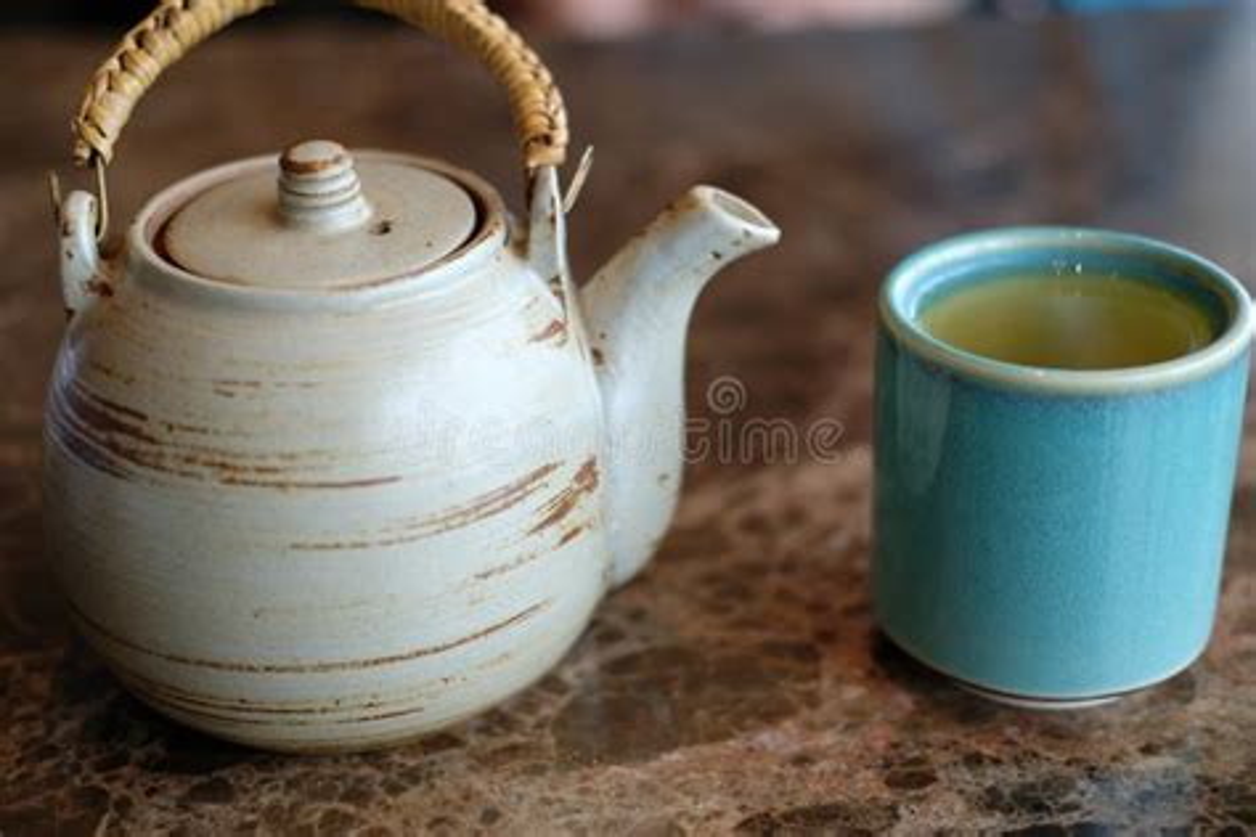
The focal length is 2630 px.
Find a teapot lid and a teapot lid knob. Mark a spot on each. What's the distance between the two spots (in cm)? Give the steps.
Teapot lid: at (321, 221), depth: about 56.6 cm
Teapot lid knob: at (319, 186), depth: about 56.3 cm
Difference across the image: about 0.7 cm
Depth difference = 56.6 - 56.3 = 0.3 cm
Straight-line distance = sqrt(difference across the image^2 + depth difference^2) = sqrt(0.7^2 + 0.3^2) = 0.8 cm
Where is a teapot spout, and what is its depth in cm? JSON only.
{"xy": [655, 356], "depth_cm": 59.9}
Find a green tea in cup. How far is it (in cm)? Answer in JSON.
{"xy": [1071, 321], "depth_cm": 62.1}
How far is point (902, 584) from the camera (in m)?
0.607
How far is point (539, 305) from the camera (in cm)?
57.2
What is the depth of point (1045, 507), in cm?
57.2
